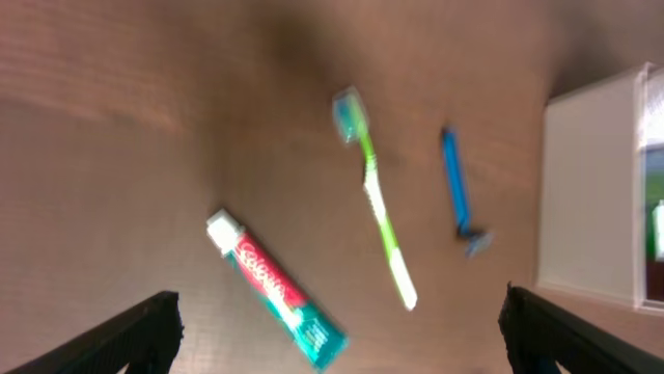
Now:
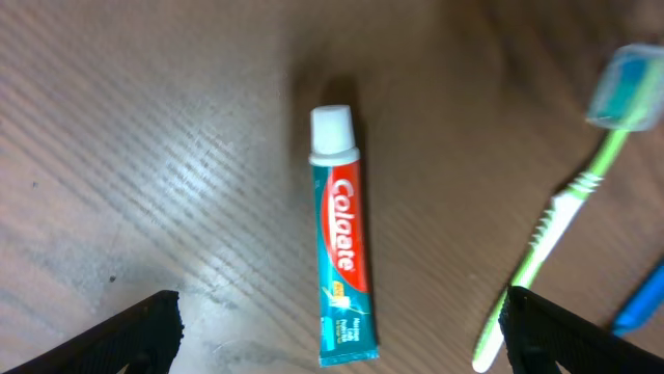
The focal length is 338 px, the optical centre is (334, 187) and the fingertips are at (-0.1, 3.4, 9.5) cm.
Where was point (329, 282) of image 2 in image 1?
[279, 310]
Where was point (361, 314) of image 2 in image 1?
[314, 319]
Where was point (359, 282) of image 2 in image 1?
[295, 297]
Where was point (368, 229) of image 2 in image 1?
[280, 261]
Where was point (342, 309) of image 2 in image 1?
[300, 324]
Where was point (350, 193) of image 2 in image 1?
[252, 248]
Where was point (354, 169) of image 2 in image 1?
[246, 236]
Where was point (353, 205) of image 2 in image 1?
[258, 253]
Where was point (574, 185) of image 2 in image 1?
[366, 172]
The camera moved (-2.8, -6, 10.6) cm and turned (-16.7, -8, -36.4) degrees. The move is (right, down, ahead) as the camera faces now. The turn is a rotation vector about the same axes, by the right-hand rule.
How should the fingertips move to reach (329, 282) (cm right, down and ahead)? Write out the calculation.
Match in image 1: (279, 310)
Lens distortion: small
Without the rotation = (279, 310) rotated by (16.7, 8, 36.4) degrees = (297, 173)
Disparity in y = 173 - 282 = -109 px
Pixels from centre = 173 - 187 = -14 px
Depth = (focal length * move down - pixels from centre * move ahead) / disparity = (338 * (-6) - (-14) * 10.6) / (-109) = (-2028 - (-148.4)) / (-109) = -1879.6 / (-109) = 17.2 cm
Right of the camera = (x - centre x) * depth / focal length = (329 - 334) * 17.2 / 338 = -0.3 cm
Down from the camera = (y - centre y) * depth / focal length = (282 - 187) * 17.2 / 338 = 4.8 cm
Offset = (right, down, depth) - fingertips = (-0.3, 4.8, 17.2) - (-0.1, 3.4, 9.5) = (-0.2, 1.4, 7.7) cm
Would closing now pinch that exact spot? no
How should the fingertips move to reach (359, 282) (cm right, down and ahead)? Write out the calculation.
Match in image 1: (295, 297)
Lens distortion: small
Without the rotation = (295, 297) rotated by (16.7, 8, 36.4) degrees = (315, 173)
Disparity in y = 173 - 282 = -109 px
Pixels from centre = 173 - 187 = -14 px
Depth = (focal length * move down - pixels from centre * move ahead) / disparity = (338 * (-6) - (-14) * 10.6) / (-109) = (-2028 - (-148.4)) / (-109) = -1879.6 / (-109) = 17.2 cm
Right of the camera = (x - centre x) * depth / focal length = (359 - 334) * 17.2 / 338 = 1.3 cm
Down from the camera = (y - centre y) * depth / focal length = (282 - 187) * 17.2 / 338 = 4.8 cm
Offset = (right, down, depth) - fingertips = (1.3, 4.8, 17.2) - (-0.1, 3.4, 9.5) = (1.4, 1.4, 7.7) cm
Would closing now pinch that exact spot? no
